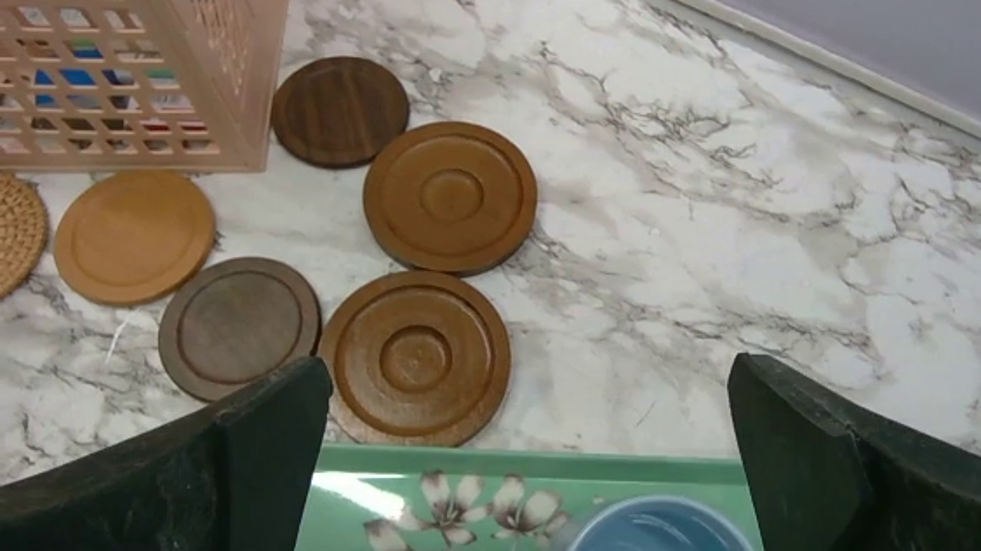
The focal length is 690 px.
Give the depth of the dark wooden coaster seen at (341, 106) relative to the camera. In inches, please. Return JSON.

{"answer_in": 18.0}

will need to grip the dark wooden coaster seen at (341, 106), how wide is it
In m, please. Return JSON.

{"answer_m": 0.089}

